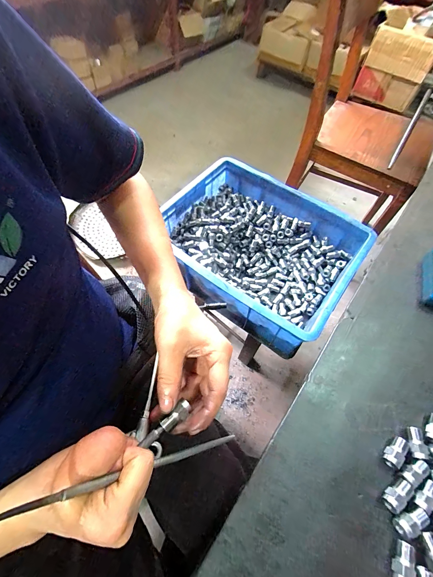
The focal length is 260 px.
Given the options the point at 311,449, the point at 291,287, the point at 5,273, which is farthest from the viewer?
the point at 291,287

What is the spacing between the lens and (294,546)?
0.233 m

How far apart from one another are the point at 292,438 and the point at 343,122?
1.015 m

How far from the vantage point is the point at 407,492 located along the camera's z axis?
0.248 metres

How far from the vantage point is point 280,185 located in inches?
23.91

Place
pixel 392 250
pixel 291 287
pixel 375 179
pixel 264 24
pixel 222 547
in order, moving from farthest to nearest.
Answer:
pixel 264 24
pixel 375 179
pixel 291 287
pixel 392 250
pixel 222 547

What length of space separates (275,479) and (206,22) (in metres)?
2.939

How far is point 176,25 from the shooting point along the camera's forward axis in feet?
6.237

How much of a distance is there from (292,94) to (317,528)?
100.37 inches

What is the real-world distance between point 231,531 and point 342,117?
1.127 metres

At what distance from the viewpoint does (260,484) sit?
0.844 feet

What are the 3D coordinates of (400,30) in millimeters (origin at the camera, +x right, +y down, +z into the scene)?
(1047, -1467, 1484)

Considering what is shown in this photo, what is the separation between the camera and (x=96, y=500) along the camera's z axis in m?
0.174

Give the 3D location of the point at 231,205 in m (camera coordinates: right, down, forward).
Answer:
(0.036, -0.204, 0.640)

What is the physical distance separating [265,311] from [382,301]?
0.171 m

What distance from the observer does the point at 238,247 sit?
0.637 meters

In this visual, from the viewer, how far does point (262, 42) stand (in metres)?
1.996

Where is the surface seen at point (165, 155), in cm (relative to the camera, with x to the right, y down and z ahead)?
(-30.1, -77.9, 153.0)

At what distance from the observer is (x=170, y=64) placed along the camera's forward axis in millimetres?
2142

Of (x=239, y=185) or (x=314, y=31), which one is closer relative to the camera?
(x=239, y=185)

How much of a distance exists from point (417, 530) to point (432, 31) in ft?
7.796

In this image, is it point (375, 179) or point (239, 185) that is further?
point (375, 179)

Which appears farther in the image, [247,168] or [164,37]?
[164,37]
